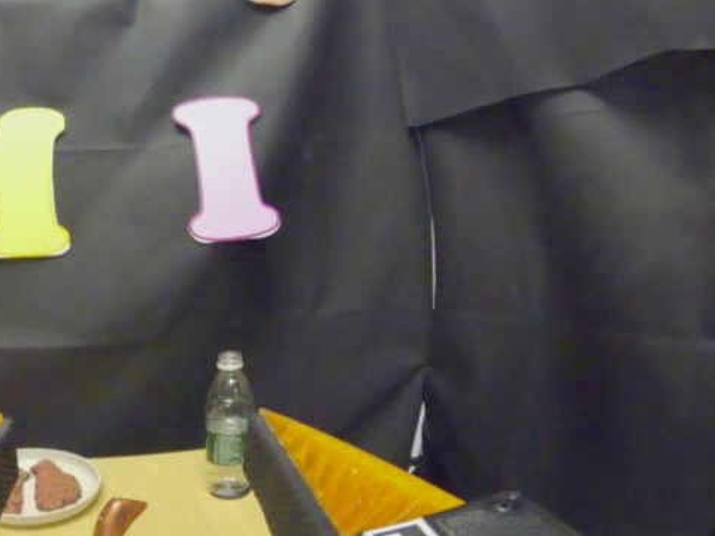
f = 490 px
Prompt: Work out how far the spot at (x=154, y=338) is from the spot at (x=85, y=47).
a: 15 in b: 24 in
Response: b

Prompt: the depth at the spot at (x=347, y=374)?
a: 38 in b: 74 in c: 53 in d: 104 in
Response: a

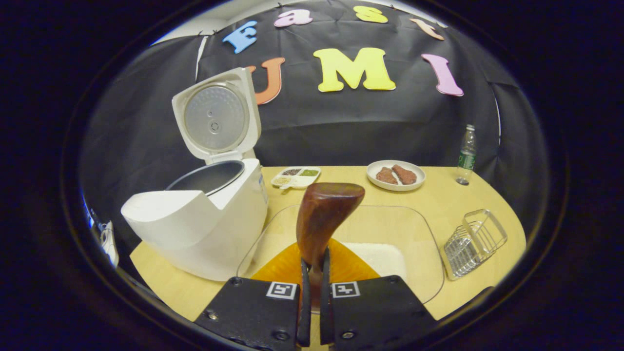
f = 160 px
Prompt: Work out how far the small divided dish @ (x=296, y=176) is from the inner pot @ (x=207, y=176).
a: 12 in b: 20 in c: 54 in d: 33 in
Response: a

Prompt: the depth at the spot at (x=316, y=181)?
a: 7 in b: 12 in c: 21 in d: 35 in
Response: c

